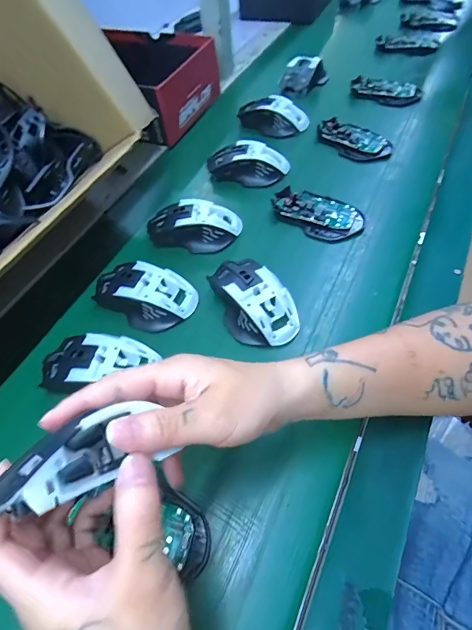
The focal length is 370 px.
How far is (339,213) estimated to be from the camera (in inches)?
18.49

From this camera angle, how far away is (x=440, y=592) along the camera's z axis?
1.201 feet

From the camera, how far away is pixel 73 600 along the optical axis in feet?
0.57

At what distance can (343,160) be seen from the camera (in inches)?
21.49

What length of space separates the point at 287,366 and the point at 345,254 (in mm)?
243

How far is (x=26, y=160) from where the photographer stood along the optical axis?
0.39m

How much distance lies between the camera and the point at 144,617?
17.1 centimetres

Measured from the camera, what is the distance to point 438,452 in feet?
1.40

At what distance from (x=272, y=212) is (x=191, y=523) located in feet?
1.19

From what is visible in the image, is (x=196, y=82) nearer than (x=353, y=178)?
No

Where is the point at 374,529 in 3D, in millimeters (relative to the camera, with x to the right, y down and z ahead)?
(106, 164, 285)

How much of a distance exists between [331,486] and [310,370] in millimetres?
124

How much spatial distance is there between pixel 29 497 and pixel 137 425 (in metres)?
0.05

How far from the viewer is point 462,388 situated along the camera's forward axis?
0.909 feet

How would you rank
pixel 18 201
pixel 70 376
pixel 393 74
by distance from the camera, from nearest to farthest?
pixel 70 376 < pixel 18 201 < pixel 393 74

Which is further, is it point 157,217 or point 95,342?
point 157,217

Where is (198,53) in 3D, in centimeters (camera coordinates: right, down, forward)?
(-6.2, -43.1, 61.4)

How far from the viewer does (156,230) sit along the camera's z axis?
46.4 centimetres

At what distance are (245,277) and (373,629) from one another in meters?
0.29

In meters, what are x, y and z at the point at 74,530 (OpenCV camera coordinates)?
(-0.105, 0.139, 0.241)

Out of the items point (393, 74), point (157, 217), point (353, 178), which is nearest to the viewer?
point (157, 217)

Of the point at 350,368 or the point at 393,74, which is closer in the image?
the point at 350,368

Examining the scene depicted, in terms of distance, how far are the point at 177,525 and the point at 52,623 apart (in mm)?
124
